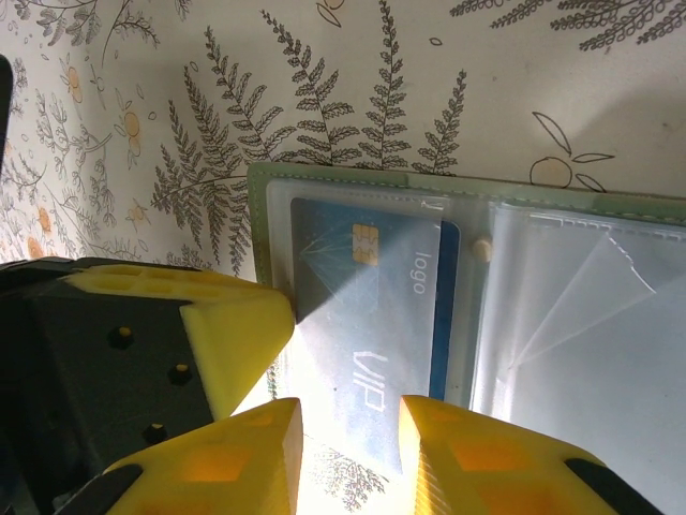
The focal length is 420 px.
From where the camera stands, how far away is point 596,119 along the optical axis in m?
0.08

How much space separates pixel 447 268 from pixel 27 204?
0.35 meters

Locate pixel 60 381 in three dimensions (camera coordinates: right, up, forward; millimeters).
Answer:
(-70, -31, 102)

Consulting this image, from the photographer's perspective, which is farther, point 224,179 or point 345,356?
point 224,179

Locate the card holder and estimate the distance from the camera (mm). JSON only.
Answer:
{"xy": [269, 205], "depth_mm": 143}

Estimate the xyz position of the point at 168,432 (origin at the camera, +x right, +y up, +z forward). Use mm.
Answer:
(-47, -47, 110)

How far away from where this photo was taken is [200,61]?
5.94 inches

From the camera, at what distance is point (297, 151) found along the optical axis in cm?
13.4

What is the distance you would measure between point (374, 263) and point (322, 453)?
97 millimetres

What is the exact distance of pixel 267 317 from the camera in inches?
5.08

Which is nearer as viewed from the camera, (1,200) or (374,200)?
(374,200)

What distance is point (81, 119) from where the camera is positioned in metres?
0.22

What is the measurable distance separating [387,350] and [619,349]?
5.9 centimetres

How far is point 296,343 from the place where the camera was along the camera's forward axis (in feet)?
0.49

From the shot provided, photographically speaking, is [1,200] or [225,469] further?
[1,200]

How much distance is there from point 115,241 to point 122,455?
0.533 feet

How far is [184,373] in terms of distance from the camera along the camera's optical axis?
11.2cm

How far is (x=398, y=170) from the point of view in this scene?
0.373 feet
